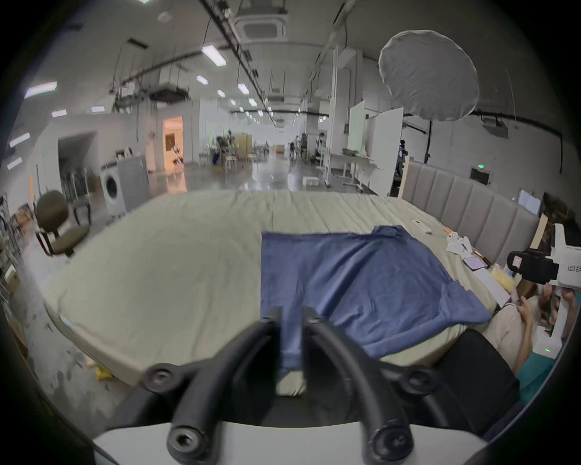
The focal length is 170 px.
Taking depth into account, the spot at pixel x=251, y=235 and the spot at pixel x=299, y=188 are 2.960 m apart.
The direct distance between the spot at pixel x=362, y=362 and the spot at pixel x=257, y=178 works out to 4.298 m.
Seen from the camera, the spot at pixel x=251, y=235 lies at a depth of 0.587 m.
The spot at pixel x=166, y=289 appears at a camera distance of 0.334 m.
The spot at pixel x=326, y=363 sits 0.060 m from the camera.
Of the spot at pixel x=299, y=188 and the spot at pixel x=362, y=362, the camera is farther from the spot at pixel x=299, y=188.
The spot at pixel x=391, y=180 has a depth from the camera of 2.610 m.
